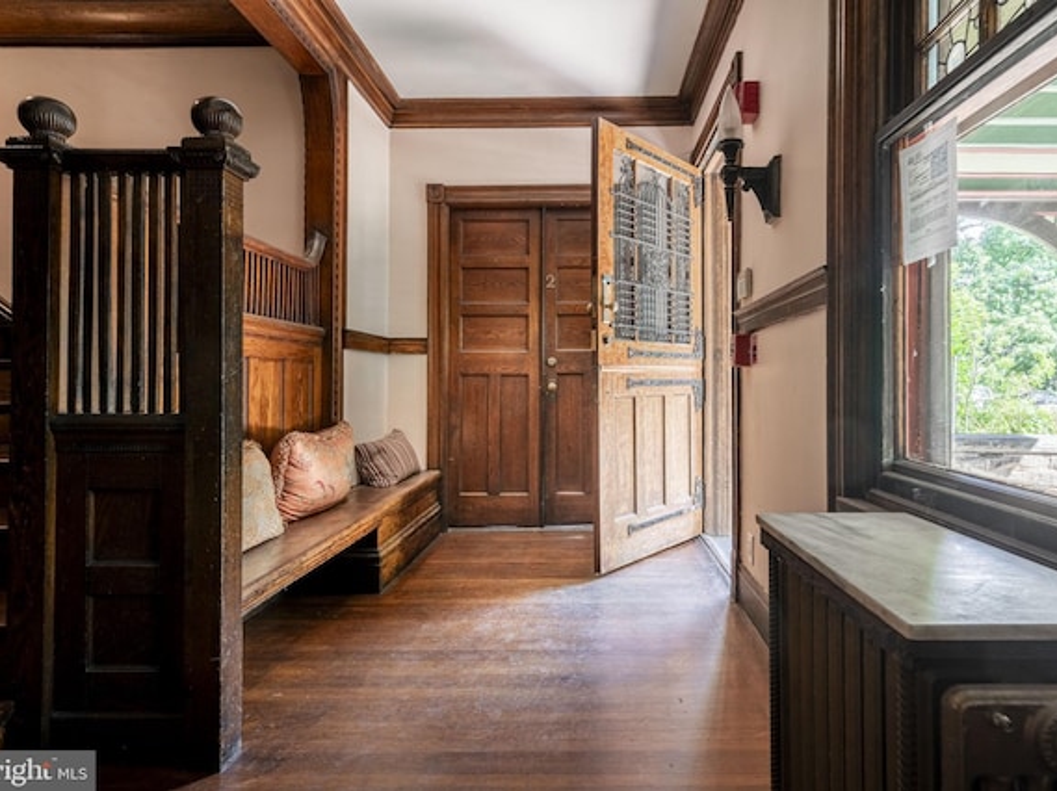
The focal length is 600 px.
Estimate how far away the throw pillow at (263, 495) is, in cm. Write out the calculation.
Endpoints: (251, 439), (251, 549)
Real span ≈ 38.7 cm
Apparent span = 549 - 439 = 110 px
Depth = focal length × real span / apparent span = 600 × 38.7 / 110 = 211.1 cm
